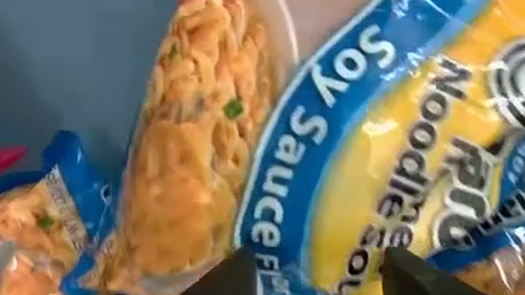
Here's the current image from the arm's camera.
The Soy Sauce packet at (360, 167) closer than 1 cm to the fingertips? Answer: no
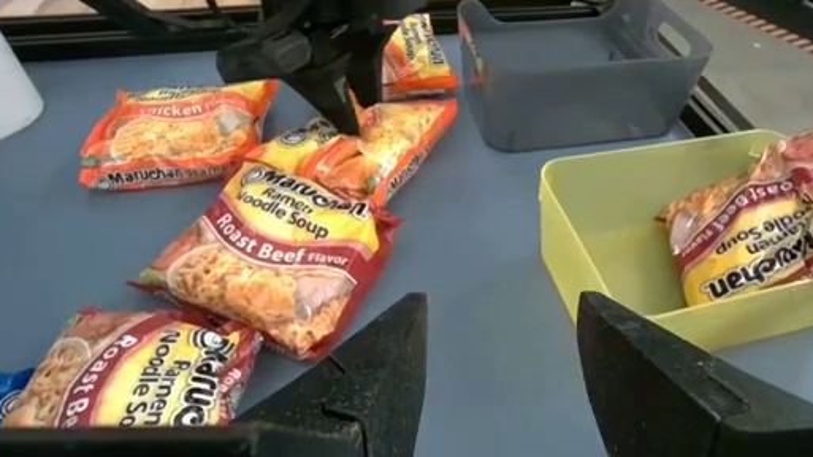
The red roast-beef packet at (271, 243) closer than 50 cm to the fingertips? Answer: yes
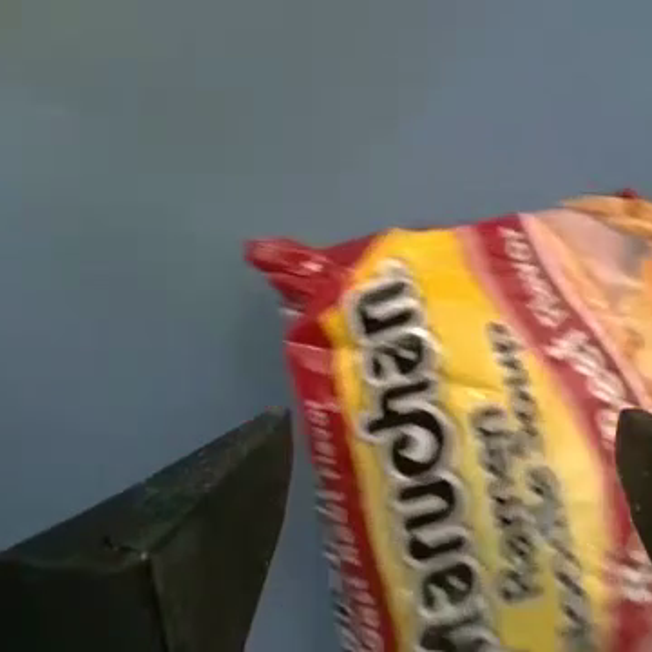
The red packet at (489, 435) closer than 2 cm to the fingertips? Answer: yes
